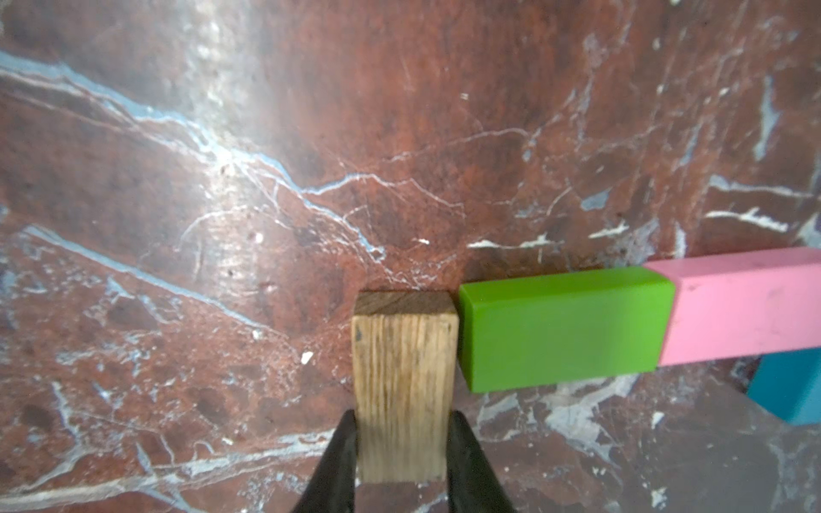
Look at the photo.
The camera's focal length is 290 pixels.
(1) What's your best estimate of how long the tan block seen at (404, 368) is? Answer in a sentence.
Solution: I make the tan block seen at (404, 368) about 5.8 centimeters.
(2) the tan block seen at (404, 368) how wide
Answer in a sentence.
Solution: It's about 2.9 centimeters across.
(3) How far off is the green block seen at (564, 328) from whoever took this picture? Tell me briefly.
Solution: Maybe 8.4 centimeters.
(4) camera to the tan block seen at (404, 368) distance pls
Answer in a sentence.
Solution: It's 8.2 centimeters away.
